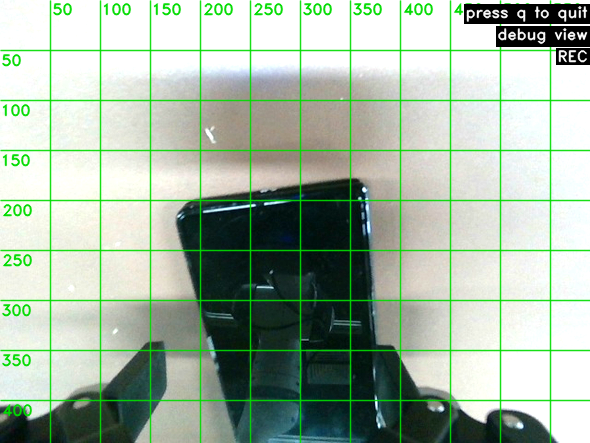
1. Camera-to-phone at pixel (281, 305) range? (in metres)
0.141 m or so.
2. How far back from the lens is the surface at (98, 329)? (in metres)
I'd estimate 0.155 m.
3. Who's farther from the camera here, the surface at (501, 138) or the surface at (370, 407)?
The surface at (370, 407) is further.
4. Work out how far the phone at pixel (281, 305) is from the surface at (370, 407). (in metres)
Roughly 0.065 m in a straight line.
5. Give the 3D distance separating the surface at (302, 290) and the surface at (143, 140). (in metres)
They're about 0.080 m apart.
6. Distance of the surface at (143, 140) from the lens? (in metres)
Somewhere near 0.126 m.
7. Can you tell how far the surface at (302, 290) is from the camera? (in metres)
The camera is 0.139 m from the surface at (302, 290).
